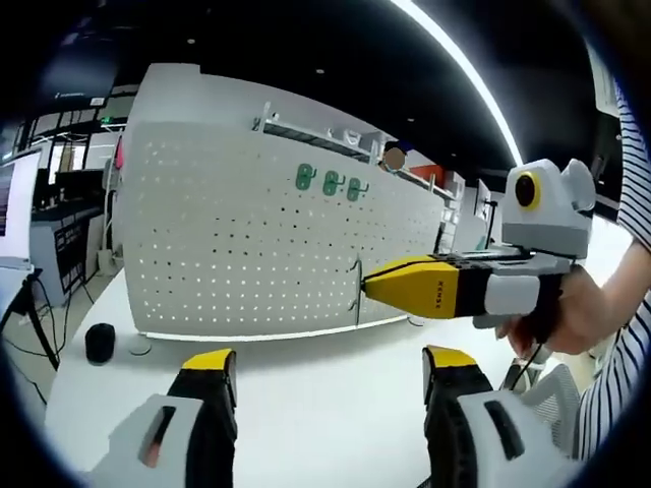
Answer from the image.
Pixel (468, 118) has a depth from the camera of 88.3 inches.
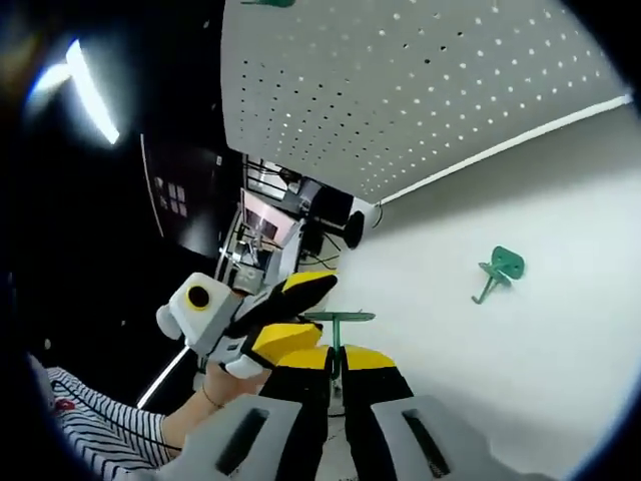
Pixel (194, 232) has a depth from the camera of 30.6 inches.
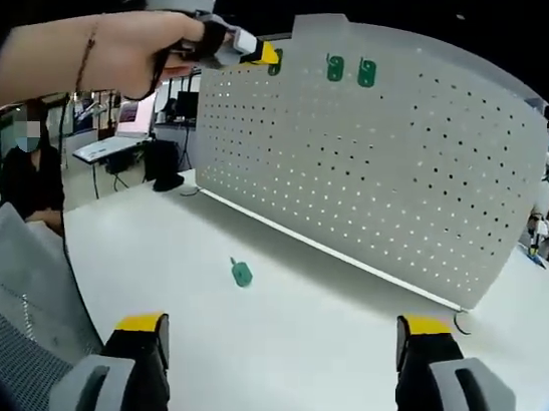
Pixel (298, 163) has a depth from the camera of 14.3 inches.
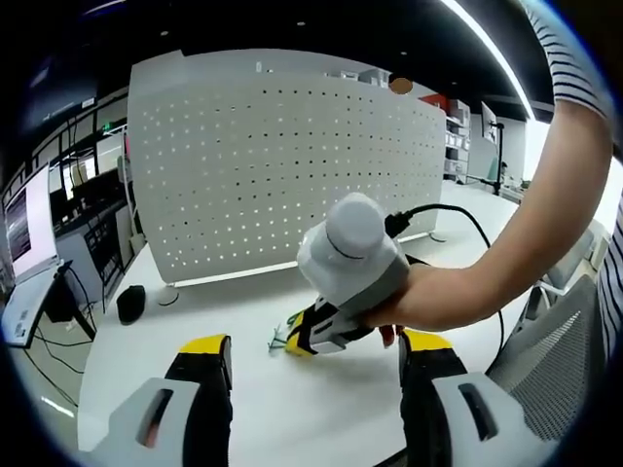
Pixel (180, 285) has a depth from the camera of 13.8 inches.
